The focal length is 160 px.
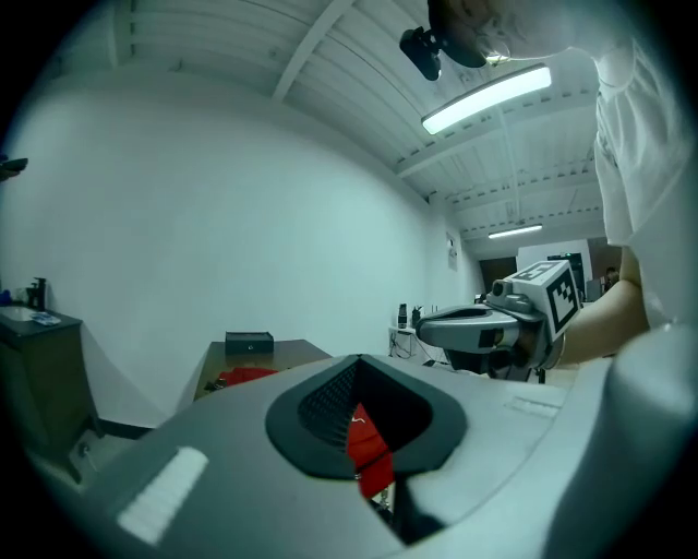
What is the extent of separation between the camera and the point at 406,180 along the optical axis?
2.130 meters

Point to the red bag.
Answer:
(369, 443)

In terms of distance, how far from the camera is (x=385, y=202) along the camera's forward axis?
175.6cm

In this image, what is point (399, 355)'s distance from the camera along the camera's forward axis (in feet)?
5.386

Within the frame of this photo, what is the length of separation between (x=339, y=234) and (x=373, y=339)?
1.008 meters

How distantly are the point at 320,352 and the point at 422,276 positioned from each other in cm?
180.1

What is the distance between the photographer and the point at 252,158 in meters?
0.883

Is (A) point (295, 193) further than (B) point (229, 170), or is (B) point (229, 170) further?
(A) point (295, 193)

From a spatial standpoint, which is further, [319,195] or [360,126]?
[360,126]

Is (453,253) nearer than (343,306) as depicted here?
No

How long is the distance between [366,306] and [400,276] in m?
0.622

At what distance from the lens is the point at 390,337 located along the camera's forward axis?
1670 mm

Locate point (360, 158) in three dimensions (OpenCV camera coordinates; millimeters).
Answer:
(100, -1288, 1554)

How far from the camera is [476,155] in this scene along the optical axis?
154.6 cm

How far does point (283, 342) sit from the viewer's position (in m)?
0.961

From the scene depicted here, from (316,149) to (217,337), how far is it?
159.9 cm

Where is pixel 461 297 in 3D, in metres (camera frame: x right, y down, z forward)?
(2.036, 0.363, 2.691)

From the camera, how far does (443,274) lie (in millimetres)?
2261
